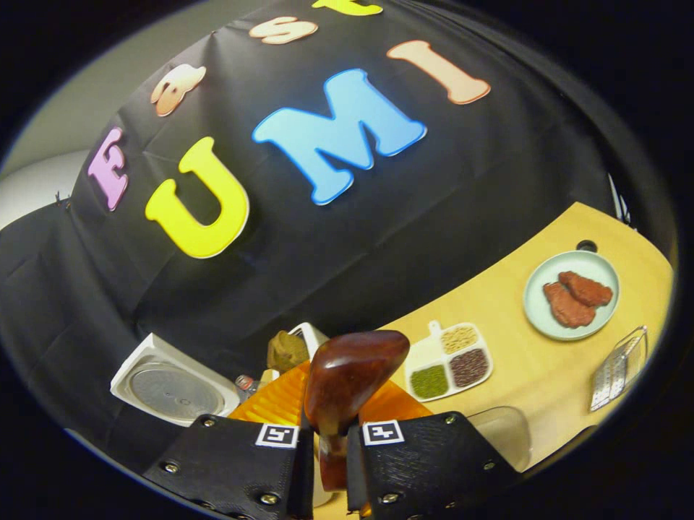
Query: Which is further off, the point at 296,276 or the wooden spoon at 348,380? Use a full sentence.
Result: Of the pair the point at 296,276 and the wooden spoon at 348,380, the one farther out is the point at 296,276.
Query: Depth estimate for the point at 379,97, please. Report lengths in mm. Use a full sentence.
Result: The point at 379,97 lies at roughly 428 millimetres from the camera.
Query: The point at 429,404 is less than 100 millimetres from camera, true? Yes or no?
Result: no
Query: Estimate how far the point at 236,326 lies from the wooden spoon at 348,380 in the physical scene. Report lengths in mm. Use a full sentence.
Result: The real-world distance between the wooden spoon at 348,380 and the point at 236,326 is approximately 720 millimetres.
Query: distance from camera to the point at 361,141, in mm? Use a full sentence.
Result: Along the camera's viewing axis, the point at 361,141 is 476 millimetres out.
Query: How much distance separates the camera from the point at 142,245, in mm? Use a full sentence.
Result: Seen from the camera, the point at 142,245 lies at a depth of 546 millimetres.
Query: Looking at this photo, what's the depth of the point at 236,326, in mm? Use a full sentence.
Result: Seen from the camera, the point at 236,326 lies at a depth of 656 millimetres.
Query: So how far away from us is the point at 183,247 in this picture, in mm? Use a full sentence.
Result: In this image, the depth of the point at 183,247 is roughly 548 millimetres.
